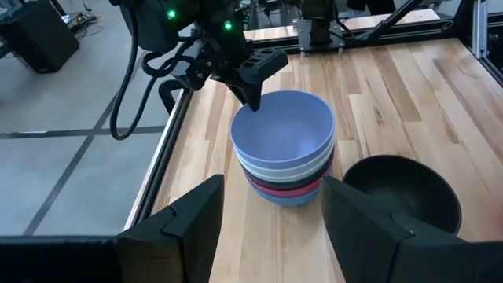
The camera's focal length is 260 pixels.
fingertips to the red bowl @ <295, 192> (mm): 276
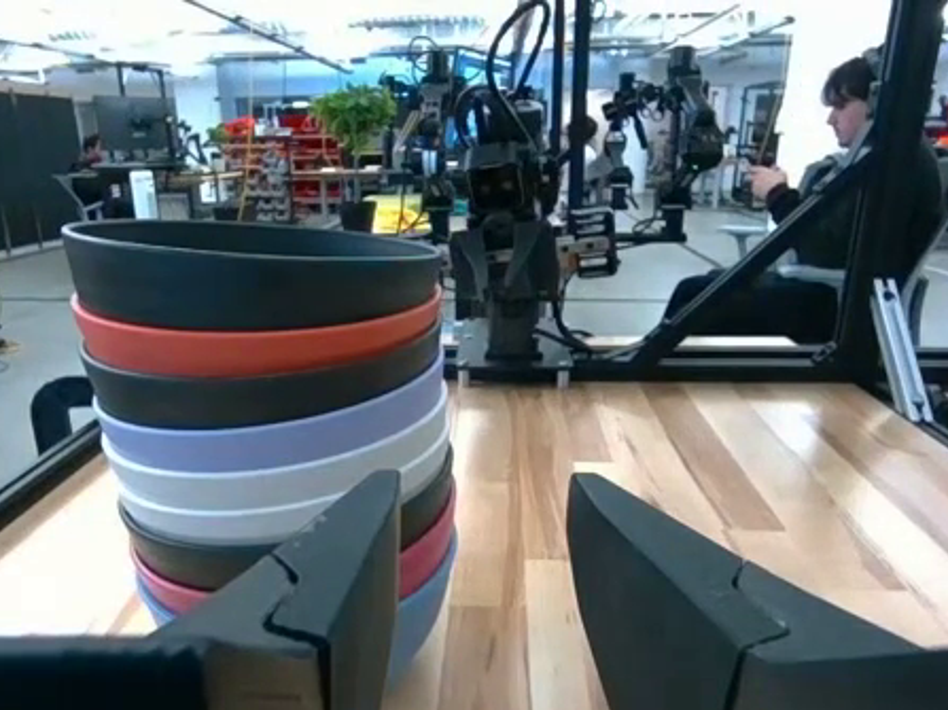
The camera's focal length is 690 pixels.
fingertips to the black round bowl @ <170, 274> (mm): 155
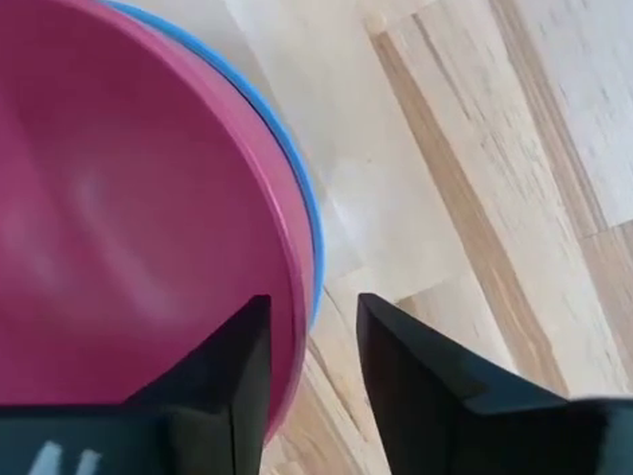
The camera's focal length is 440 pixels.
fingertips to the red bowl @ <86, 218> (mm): 107
